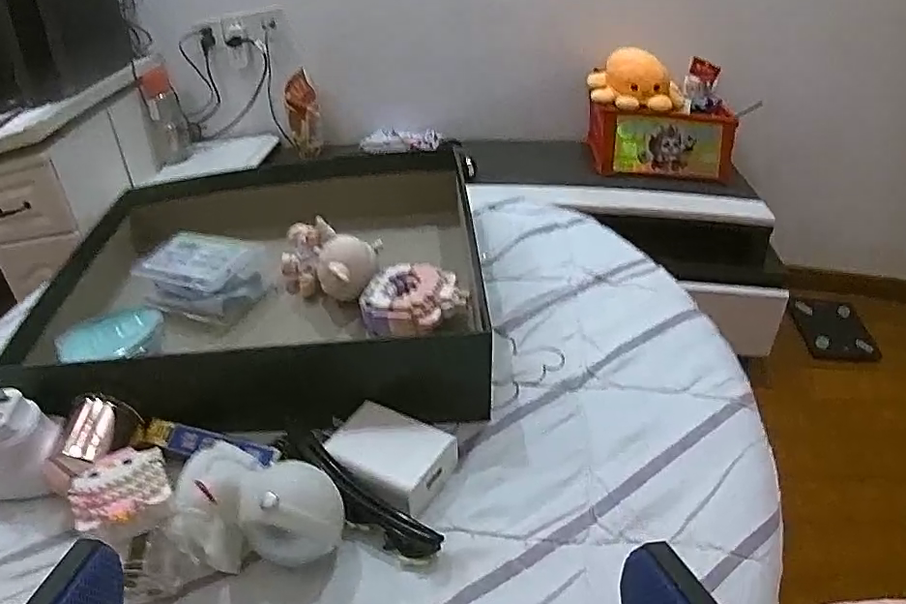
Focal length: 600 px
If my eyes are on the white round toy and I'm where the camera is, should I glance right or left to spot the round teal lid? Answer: Left.
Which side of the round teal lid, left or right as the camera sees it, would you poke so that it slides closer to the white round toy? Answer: Left.
